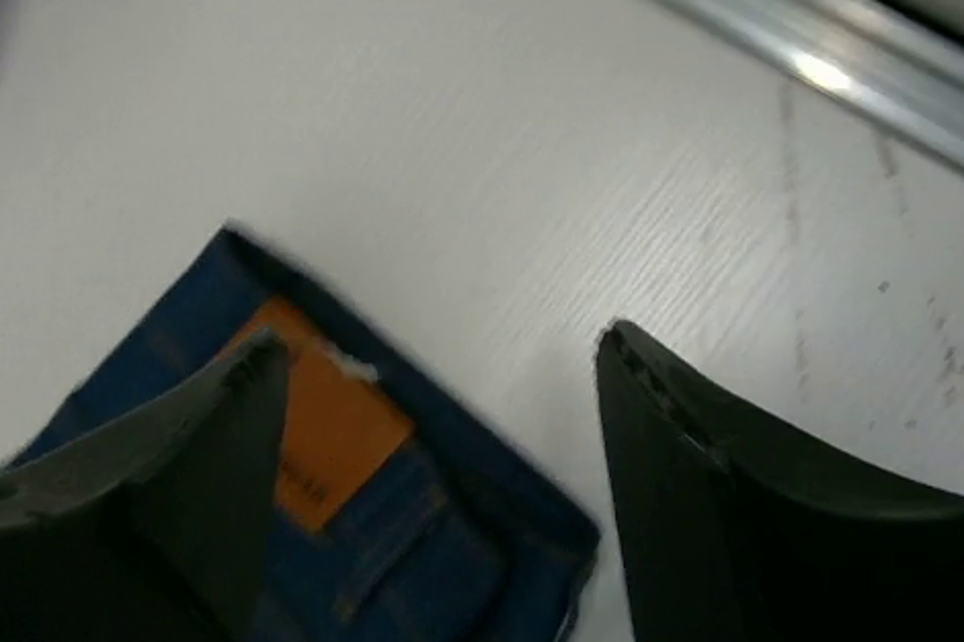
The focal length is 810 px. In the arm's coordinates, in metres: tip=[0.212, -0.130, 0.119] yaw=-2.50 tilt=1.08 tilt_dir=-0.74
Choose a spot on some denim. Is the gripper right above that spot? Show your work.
Denim: pixel (442, 585)
Going straight down, the gripper lands at: (569, 359)
Gap right in the image ≈ -0.043 m
Gap up in the image ≈ -0.073 m
Image right, in the arm's axes = (cos(yaw), sin(yaw)) = (cos(-2.50), sin(-2.50)) = (-0.801, -0.598)
Image up, in the arm's axes = (-sin(yaw), cos(yaw)) = (0.598, -0.801)
Move = gap right * image right + gap up * image up = -0.043 * (-0.801, -0.598) + (-0.073) * (0.598, -0.801) = (-0.009, 0.084) m
Target = tip + move = (0.212, -0.130) + (-0.009, 0.084) = (0.203, -0.046) m
Length of the move = sqrt((-0.009)^2 + 0.084^2) = 0.084 m
Lined up (within 0.02 m)? 0.084 >= 0.02, so no
